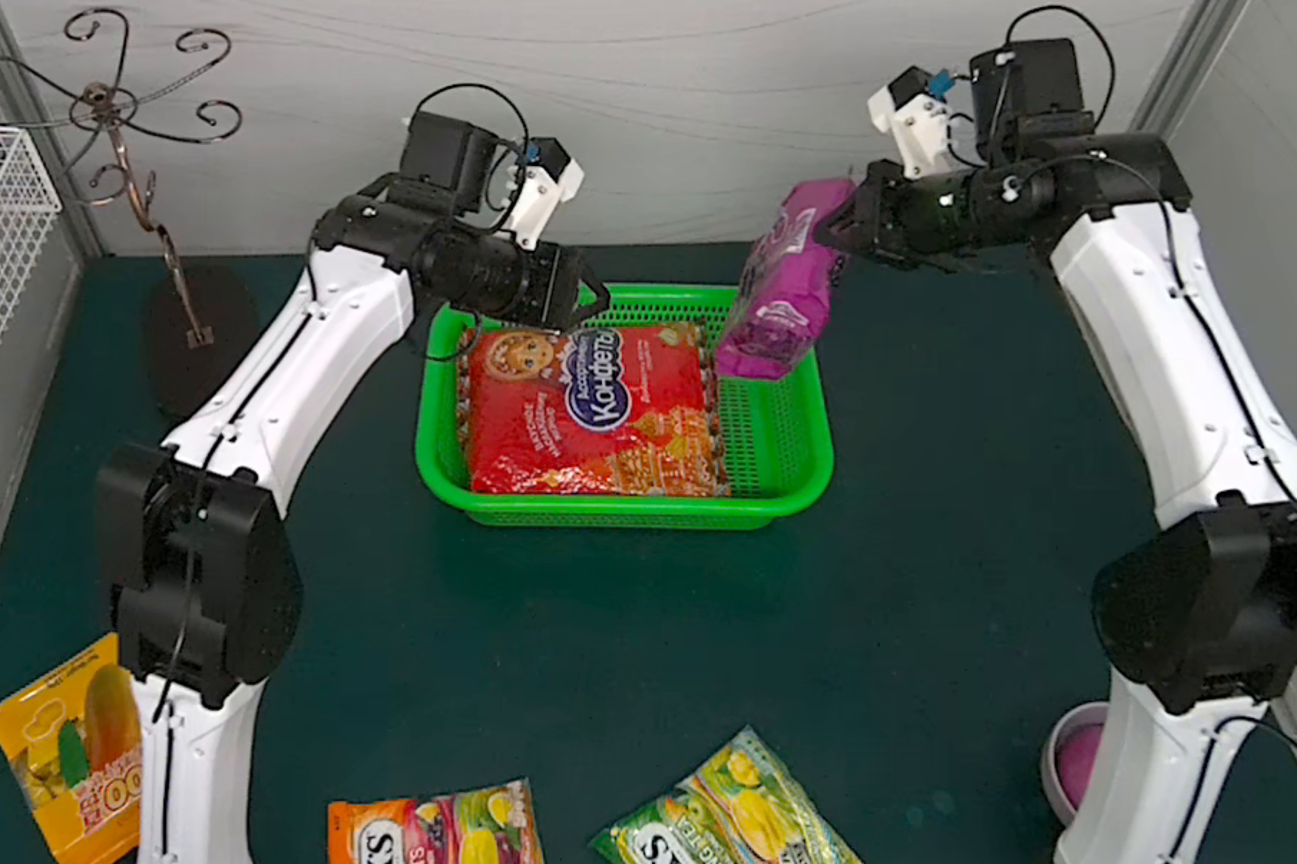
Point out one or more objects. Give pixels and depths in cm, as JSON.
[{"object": "green Fox's candy bag", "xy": [727, 853], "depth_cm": 78.9}]
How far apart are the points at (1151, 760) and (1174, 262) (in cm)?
27.5
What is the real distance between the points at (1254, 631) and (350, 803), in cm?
63.3
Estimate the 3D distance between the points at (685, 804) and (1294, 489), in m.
0.494
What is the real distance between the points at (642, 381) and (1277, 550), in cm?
54.1
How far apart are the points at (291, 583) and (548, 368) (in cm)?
46.2
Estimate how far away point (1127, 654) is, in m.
0.560
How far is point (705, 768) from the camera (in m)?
0.838
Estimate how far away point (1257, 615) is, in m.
0.536
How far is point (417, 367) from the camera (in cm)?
100.9
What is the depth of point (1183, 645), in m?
0.520
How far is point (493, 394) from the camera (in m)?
0.990
